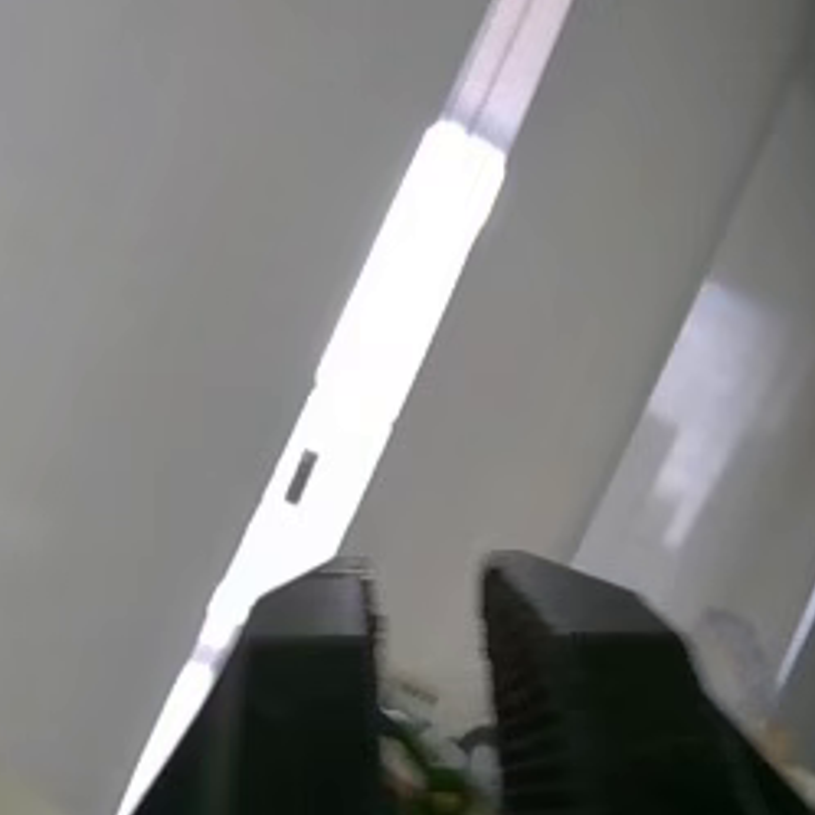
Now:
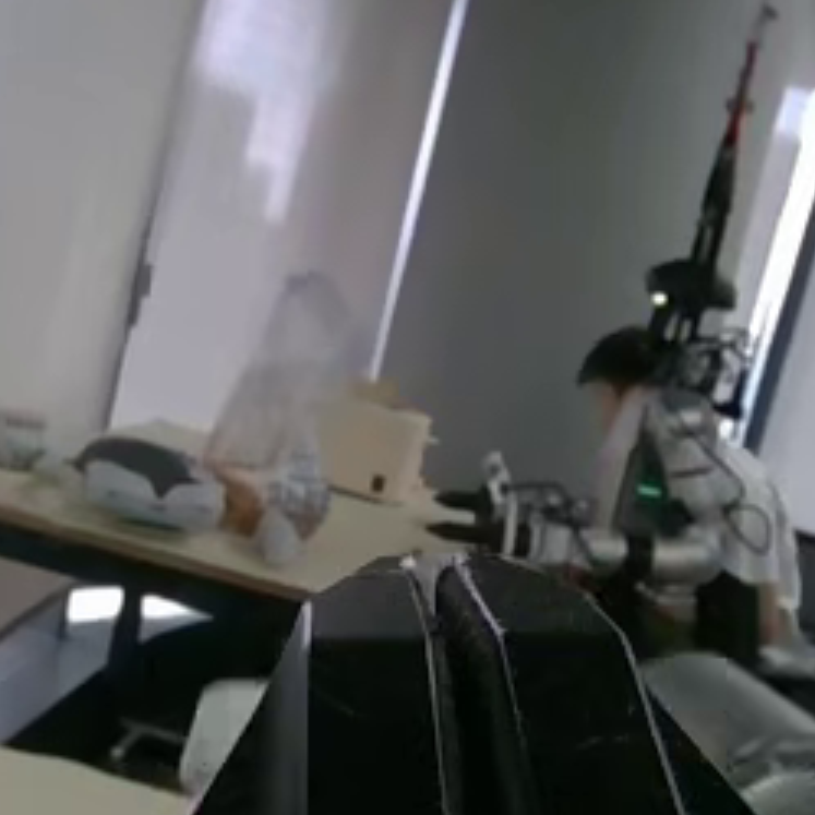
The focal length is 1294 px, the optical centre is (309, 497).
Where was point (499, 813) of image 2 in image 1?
on the gripper
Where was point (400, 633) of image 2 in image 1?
on the gripper
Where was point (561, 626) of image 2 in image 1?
on the gripper
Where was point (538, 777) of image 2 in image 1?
on the gripper
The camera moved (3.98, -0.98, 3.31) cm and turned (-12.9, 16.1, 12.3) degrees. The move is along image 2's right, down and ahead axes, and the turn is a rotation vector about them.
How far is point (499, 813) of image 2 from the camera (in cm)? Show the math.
In image 1: it moves with the camera, so can't triangulate
Depth by eye: about 6.6 cm
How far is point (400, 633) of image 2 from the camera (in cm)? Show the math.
In image 1: it moves with the camera, so can't triangulate
Depth by eye: about 7.8 cm
